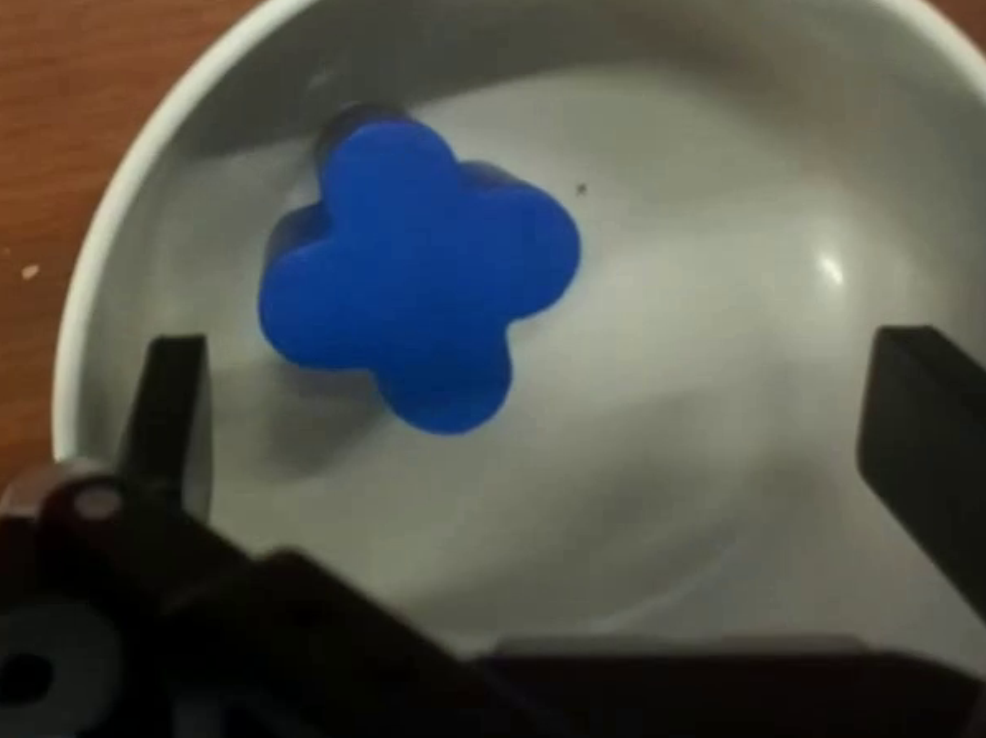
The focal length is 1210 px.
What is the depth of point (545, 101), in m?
0.187
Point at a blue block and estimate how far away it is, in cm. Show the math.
Position in the image: (418, 269)
Edges: (299, 211), (510, 327)
Apparent size = √((510 − 299)² + (327 − 211)²) = 241 px
True size ≈ 3.6 cm
Distance from the camera = focal length × true size / apparent size = 1210 × 3.6 / 241 = 18.1 cm
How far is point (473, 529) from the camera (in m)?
0.201
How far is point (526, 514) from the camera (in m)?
0.201
